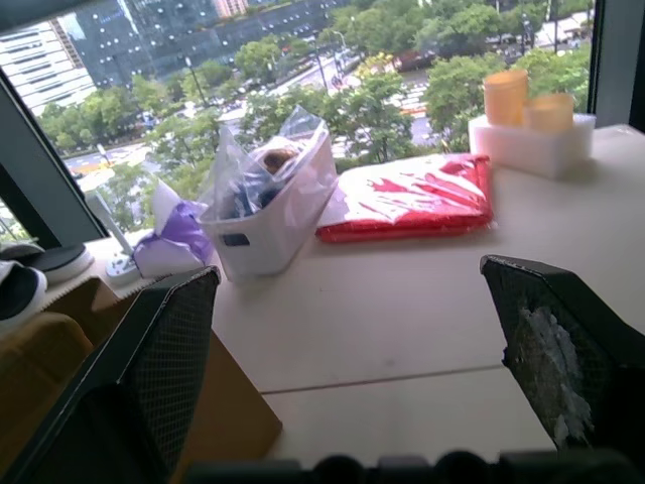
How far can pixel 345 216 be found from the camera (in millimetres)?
516

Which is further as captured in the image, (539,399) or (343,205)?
(343,205)

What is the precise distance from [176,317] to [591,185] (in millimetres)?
536

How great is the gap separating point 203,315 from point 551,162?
0.525 m

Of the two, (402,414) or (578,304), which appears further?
(402,414)

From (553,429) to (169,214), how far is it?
21.69 inches

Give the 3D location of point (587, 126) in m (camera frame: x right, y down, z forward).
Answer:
(0.332, -0.146, 0.490)

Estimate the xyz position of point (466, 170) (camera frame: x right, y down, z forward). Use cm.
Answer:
(19.7, -9.8, 53.3)

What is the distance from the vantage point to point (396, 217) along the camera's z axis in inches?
18.90

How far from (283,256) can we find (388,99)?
535 millimetres

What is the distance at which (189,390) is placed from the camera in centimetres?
8.0

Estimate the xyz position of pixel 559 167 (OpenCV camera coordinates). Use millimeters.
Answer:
(301, -96, 495)

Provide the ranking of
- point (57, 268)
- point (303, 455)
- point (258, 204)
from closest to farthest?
1. point (303, 455)
2. point (258, 204)
3. point (57, 268)

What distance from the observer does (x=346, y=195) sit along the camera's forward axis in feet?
1.854

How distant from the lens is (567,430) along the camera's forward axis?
0.225 feet

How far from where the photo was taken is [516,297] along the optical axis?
85 mm

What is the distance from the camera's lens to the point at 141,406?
0.207 ft

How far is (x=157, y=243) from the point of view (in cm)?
55.1

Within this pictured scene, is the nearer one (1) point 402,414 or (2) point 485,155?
(1) point 402,414

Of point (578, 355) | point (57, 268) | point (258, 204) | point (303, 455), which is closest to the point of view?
point (578, 355)

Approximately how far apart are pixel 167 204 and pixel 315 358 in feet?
1.085

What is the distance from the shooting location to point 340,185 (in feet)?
1.959

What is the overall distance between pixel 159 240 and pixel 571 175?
0.545 metres
